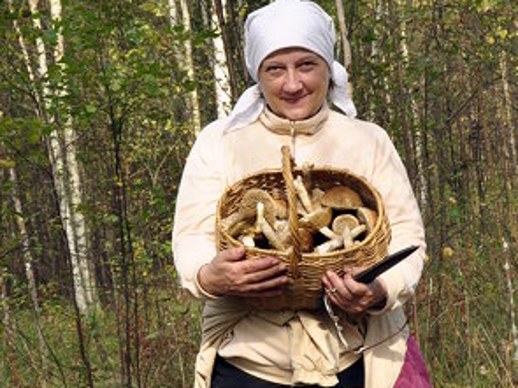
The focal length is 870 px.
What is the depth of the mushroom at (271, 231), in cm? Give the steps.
Edge pixels: (257, 203), (282, 253)
Real span ≈ 14.6 cm
Apparent span = √((282 − 257)² + (253 − 203)²) = 56 px
Depth = focal length × real span ÷ apparent span = 870 × 14.6 ÷ 56 = 226.8 cm
